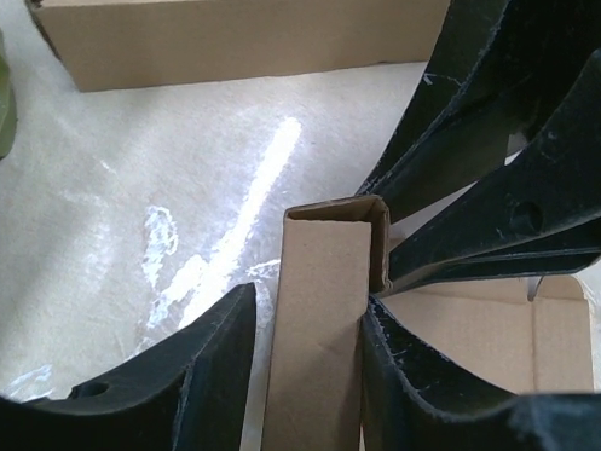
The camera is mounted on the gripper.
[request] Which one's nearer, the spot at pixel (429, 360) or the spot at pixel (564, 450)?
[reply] spot at pixel (564, 450)
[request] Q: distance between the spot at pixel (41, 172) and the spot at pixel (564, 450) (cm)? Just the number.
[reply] 21.4
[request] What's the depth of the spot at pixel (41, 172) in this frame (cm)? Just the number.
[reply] 20.1
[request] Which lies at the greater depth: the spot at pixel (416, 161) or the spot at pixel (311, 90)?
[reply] spot at pixel (311, 90)
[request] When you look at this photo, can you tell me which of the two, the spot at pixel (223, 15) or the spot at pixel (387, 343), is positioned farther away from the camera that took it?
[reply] spot at pixel (223, 15)
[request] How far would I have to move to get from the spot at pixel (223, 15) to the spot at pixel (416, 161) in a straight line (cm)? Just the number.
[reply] 10.1
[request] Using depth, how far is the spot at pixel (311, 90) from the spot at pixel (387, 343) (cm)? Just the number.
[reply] 15.8
